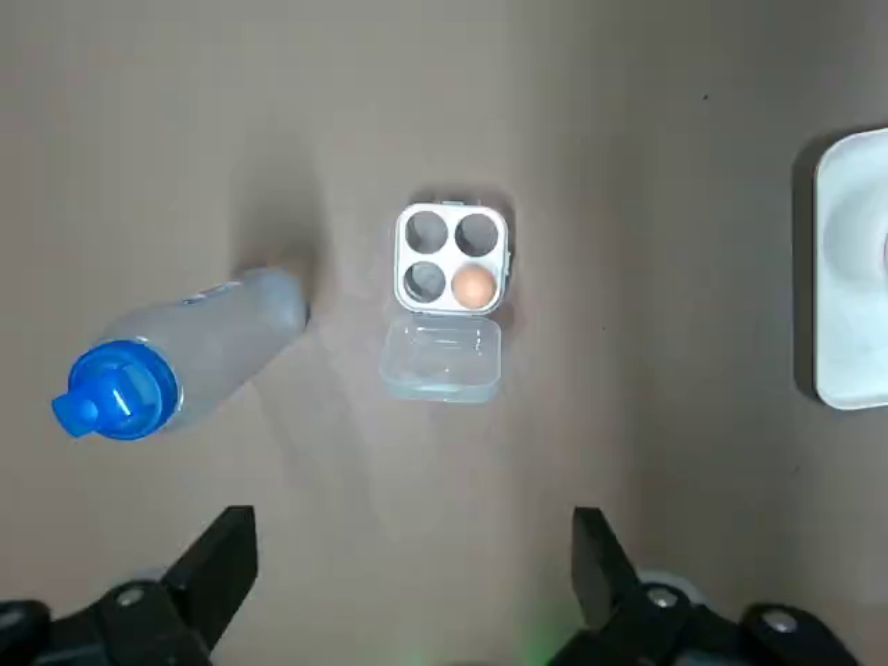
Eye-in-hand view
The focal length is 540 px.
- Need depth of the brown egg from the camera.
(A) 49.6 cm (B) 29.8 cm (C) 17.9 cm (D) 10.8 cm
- (A) 49.6 cm
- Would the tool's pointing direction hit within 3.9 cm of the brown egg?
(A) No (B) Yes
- (A) No
